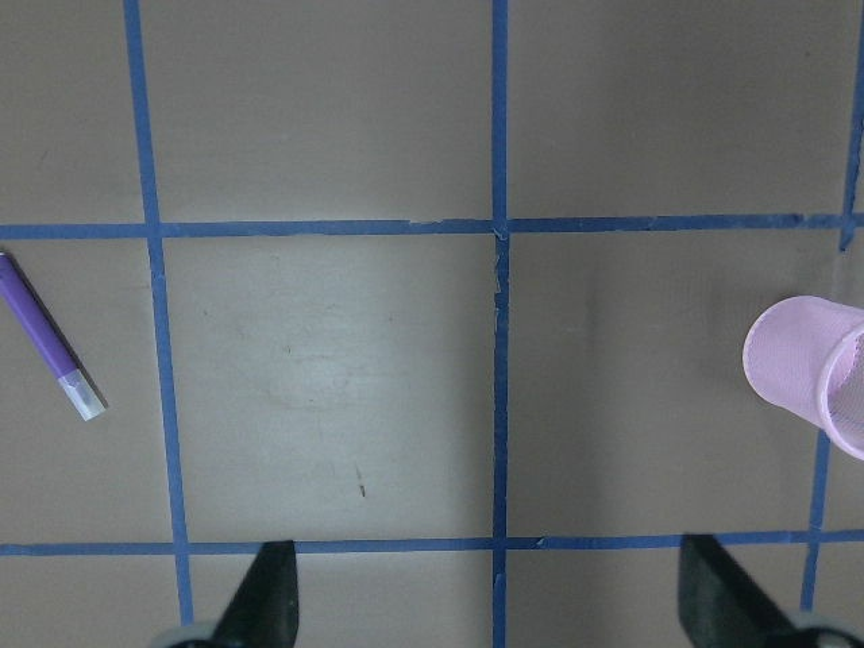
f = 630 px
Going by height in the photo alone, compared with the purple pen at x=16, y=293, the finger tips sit lower.
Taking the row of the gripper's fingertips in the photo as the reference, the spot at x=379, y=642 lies below it.
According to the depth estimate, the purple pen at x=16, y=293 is 43.0 cm from the camera.
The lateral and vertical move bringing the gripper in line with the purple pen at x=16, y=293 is 30.3 cm to the left and 4.9 cm up.
